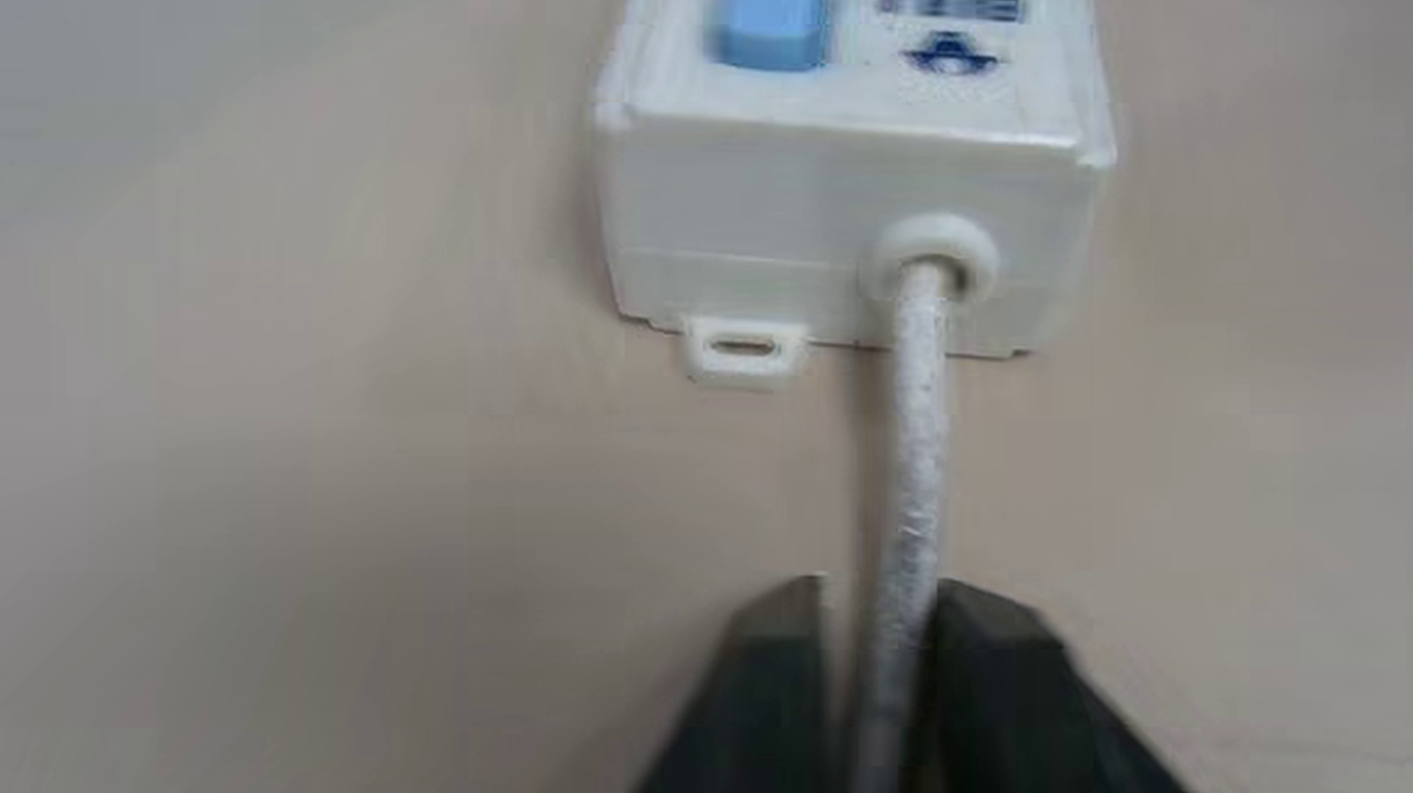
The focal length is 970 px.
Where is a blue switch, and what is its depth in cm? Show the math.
Pixel: (769, 8)
Endpoints: (711, 13), (828, 13)
Apparent span = 828 − 711 = 117 px
True span ≈ 1.3 cm
Depth = focal length × true span ÷ apparent span = 970 × 1.3 ÷ 117 = 10.8 cm
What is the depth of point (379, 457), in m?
0.120
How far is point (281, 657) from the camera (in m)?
0.106
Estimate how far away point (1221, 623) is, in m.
0.110
